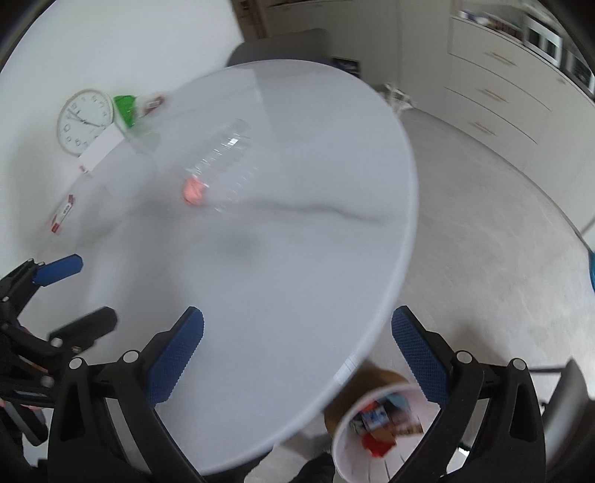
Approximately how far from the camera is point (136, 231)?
0.320 metres

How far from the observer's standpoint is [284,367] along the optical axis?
188mm

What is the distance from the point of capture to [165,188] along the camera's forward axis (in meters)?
0.355

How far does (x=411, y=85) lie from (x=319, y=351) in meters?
2.001

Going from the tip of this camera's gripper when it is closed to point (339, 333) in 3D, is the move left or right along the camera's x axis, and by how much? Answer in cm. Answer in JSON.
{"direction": "right", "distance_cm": 3.7}

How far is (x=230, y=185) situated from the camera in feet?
1.034

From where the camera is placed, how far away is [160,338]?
0.076 metres

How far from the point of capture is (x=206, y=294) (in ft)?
0.783

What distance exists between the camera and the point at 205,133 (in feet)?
1.378

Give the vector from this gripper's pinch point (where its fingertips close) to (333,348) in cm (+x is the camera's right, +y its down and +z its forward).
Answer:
(3.1, 5.5, 6.0)

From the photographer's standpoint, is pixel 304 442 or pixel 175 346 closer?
pixel 175 346

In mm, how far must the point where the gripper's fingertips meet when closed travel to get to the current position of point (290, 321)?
87

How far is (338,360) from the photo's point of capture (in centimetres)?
18.3

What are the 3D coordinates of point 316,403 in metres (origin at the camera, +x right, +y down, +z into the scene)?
(0.017, 0.139, 0.168)

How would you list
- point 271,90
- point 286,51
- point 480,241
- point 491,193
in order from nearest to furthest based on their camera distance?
point 271,90
point 286,51
point 480,241
point 491,193

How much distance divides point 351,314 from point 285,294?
0.222 feet

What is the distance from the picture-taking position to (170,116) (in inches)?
21.93

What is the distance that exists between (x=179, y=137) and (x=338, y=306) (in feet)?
1.667

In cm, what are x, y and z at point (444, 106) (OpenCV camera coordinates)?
(112.9, -107.3, 124.4)

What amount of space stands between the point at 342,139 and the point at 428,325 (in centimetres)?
84.6

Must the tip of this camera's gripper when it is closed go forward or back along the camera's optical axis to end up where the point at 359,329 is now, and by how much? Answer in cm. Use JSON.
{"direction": "forward", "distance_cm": 6.4}

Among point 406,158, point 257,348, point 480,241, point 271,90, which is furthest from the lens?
point 480,241

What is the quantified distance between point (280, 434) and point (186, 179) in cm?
38.8

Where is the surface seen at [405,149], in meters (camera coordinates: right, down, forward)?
(0.159, -0.141, 0.288)

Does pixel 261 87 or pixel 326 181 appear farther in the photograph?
pixel 261 87

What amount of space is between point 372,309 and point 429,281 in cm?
87.4

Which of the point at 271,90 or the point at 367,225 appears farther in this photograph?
the point at 271,90
